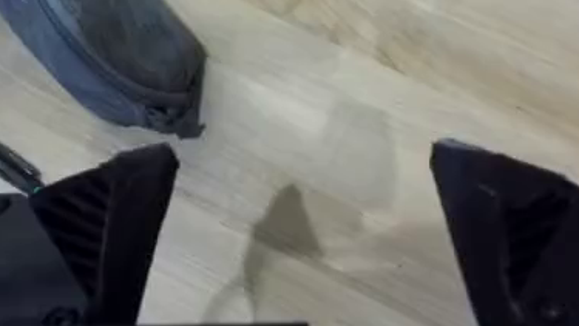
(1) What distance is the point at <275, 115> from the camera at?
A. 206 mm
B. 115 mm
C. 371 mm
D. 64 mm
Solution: C.
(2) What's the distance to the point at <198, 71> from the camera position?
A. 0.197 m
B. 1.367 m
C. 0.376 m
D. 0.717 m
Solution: C.
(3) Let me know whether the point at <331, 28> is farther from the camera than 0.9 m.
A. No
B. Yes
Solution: A.
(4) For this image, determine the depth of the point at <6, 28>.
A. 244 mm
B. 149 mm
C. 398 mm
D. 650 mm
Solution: C.
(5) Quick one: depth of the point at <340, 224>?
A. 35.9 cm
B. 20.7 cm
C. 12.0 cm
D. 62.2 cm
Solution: A.
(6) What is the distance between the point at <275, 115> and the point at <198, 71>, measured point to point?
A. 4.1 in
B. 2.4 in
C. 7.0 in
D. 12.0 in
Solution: B.
